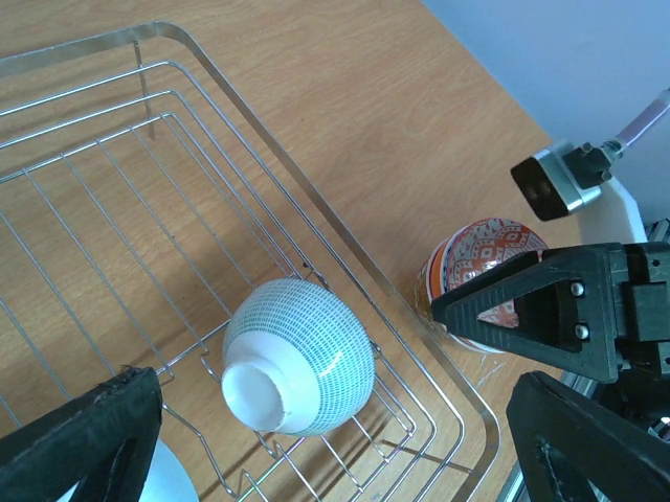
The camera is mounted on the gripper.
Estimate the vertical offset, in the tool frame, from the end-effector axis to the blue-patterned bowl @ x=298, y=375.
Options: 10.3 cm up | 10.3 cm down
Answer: 10.3 cm down
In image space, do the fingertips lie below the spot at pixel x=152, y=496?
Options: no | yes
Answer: no
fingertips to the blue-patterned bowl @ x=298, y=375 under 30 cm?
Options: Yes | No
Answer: Yes
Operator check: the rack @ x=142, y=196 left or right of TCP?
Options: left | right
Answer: left
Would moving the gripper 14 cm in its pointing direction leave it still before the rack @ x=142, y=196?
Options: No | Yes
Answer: Yes
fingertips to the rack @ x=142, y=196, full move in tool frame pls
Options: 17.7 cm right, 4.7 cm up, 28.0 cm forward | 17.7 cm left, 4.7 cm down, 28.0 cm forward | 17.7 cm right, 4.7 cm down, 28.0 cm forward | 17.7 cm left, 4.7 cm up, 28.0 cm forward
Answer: 17.7 cm left, 4.7 cm down, 28.0 cm forward
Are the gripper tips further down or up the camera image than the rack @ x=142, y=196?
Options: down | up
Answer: down
